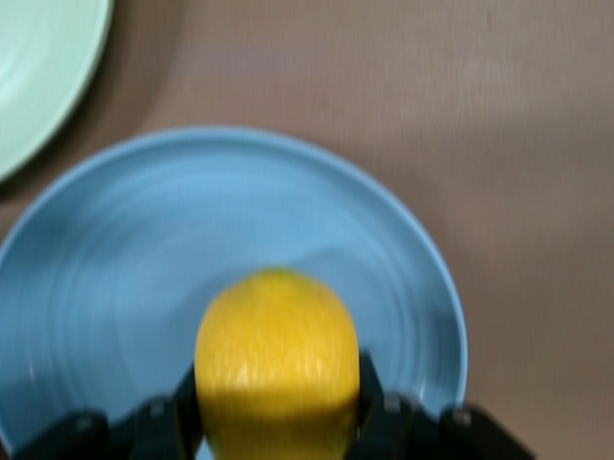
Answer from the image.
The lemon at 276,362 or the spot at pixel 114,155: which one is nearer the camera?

lemon at 276,362

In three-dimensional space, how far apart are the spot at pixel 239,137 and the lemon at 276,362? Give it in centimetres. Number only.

8

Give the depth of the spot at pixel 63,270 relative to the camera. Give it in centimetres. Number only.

15

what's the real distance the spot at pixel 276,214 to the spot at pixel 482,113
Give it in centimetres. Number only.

10

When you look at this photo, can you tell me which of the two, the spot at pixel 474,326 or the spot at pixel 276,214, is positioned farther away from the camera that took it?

spot at pixel 474,326

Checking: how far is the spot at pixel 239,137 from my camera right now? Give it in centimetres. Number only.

13

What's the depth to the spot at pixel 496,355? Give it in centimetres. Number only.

18

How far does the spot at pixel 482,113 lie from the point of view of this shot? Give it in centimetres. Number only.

15

